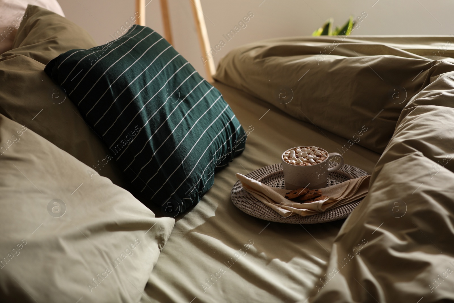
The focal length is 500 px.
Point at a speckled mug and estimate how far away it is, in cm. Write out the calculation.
Position in the image: (308, 172)
Opposite edges: (283, 177), (343, 164)
Size in pixels = √((343 - 283)² + (177 - 164)²) = 61 px
Actual size ≈ 14.2 cm
Depth = focal length · actual size / size in pixels = 500 · 14.2 / 61 = 116.4 cm
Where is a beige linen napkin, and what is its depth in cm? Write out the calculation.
Position in the image: (310, 207)
Opposite edges: (243, 187), (366, 194)
Size in pixels = √((366 - 243)² + (194 - 187)²) = 123 px
Actual size ≈ 28.1 cm
Depth = focal length · actual size / size in pixels = 500 · 28.1 / 123 = 114.2 cm
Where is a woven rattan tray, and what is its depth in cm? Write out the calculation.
Position in the image: (278, 181)
Opposite edges: (231, 197), (361, 199)
Size in pixels = √((361 - 231)² + (199 - 197)²) = 130 px
Actual size ≈ 30.8 cm
Depth = focal length · actual size / size in pixels = 500 · 30.8 / 130 = 118.5 cm
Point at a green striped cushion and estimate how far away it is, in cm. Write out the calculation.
Position in the image: (152, 115)
Opposite edges: (88, 50), (213, 179)
Size in pixels = √((213 - 88)² + (179 - 50)²) = 180 px
Actual size ≈ 42.9 cm
Depth = focal length · actual size / size in pixels = 500 · 42.9 / 180 = 119.2 cm
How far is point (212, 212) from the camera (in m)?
1.195
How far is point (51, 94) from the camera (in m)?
1.151
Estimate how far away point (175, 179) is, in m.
1.179
